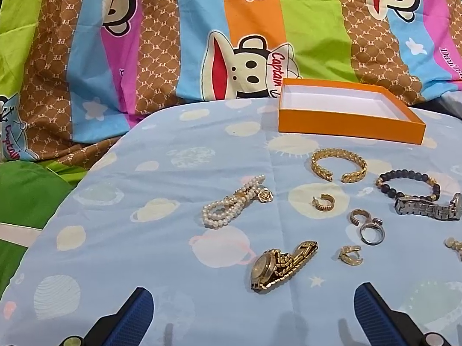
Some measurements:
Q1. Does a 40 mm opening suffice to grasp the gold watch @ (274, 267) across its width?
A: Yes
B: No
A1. A

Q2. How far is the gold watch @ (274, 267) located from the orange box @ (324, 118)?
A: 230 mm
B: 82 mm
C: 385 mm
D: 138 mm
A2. A

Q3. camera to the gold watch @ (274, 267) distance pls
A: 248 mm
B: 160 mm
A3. B

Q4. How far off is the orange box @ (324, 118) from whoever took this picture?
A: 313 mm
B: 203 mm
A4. A

